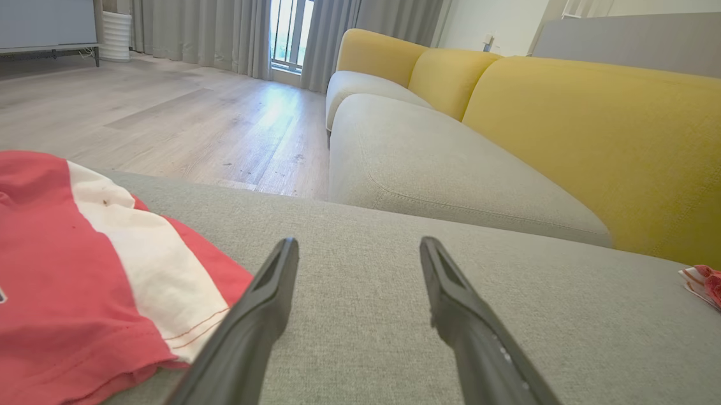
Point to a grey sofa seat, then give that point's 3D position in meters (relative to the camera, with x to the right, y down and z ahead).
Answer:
[447,165], at (0.180, -0.077, 0.655)

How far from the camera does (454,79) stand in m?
1.752

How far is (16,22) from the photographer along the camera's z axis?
5.029 ft

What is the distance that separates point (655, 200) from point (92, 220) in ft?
2.901

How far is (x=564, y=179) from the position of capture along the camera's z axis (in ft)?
2.826

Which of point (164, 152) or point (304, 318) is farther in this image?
point (164, 152)

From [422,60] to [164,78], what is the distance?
6.400 feet

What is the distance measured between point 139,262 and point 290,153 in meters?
1.431

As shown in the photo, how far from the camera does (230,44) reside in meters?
3.218

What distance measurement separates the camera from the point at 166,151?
49.13 inches

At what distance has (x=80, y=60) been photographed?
230.9cm

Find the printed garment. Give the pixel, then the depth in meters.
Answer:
[25, 253], 0.146 meters

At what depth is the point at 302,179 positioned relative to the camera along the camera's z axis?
1.315 m

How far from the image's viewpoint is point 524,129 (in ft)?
3.553

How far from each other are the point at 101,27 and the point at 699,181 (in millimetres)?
3218

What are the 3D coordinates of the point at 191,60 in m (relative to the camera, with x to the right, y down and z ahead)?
(-1.736, -1.460, 3.224)

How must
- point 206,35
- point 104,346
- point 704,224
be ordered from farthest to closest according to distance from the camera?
point 206,35 > point 704,224 > point 104,346

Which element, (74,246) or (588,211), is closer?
(74,246)

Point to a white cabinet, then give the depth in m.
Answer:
(25,12), 1.567 m

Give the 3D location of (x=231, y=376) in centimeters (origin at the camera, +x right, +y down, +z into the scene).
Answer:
(-2.5, 3.4, 5.8)
